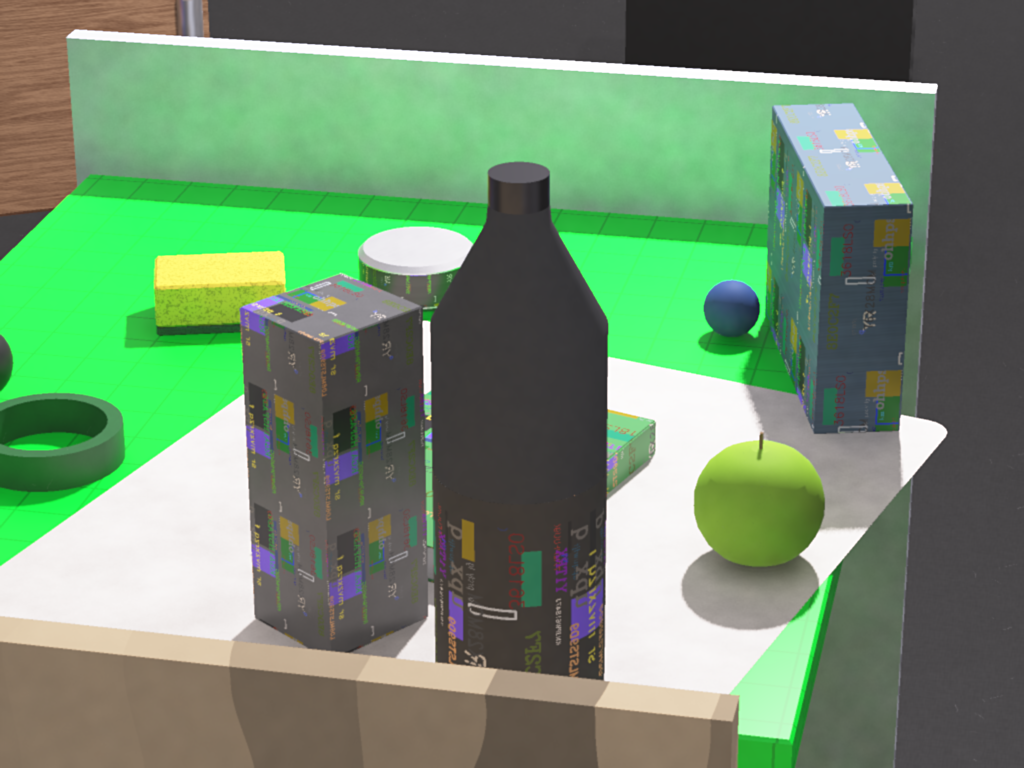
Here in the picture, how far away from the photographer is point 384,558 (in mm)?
1534

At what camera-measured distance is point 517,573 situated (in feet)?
4.516

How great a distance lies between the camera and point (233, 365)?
189.5 centimetres

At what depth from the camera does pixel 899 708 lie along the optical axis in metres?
3.218

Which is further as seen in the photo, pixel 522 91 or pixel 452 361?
pixel 522 91

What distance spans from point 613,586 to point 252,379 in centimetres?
25.3

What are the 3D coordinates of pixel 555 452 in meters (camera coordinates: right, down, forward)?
(0.021, 0.033, 1.353)

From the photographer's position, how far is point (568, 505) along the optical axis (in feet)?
4.491

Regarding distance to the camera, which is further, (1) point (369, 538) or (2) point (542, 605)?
(1) point (369, 538)

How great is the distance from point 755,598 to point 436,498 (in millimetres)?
276

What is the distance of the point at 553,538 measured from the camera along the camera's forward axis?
137.2 centimetres

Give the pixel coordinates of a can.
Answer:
[413, 263]

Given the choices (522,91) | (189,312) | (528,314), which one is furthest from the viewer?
(522,91)

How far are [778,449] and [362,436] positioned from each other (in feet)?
0.861

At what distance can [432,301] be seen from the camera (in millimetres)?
1972

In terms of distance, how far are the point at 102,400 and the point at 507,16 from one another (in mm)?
3995

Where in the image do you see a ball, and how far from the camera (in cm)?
(731, 308), 191.1 cm

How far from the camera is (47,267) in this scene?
2.058 metres

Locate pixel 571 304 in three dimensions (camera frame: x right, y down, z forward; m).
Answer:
(0.029, -0.038, 1.340)
